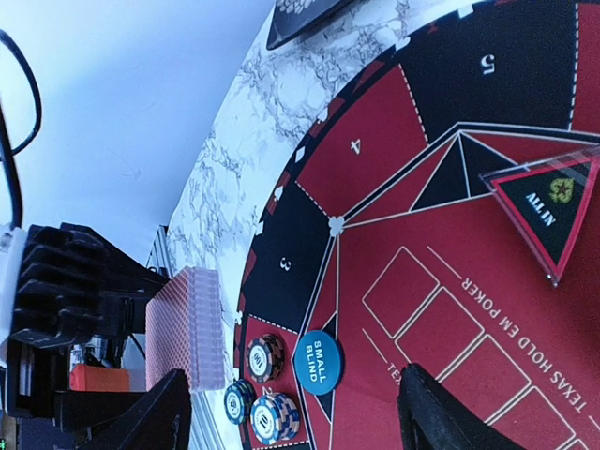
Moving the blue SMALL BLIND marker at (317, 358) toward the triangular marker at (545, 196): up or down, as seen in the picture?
up
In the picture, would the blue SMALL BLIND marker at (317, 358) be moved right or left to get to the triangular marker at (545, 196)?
right
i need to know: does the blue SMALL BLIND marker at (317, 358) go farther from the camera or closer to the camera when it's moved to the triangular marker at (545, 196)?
closer
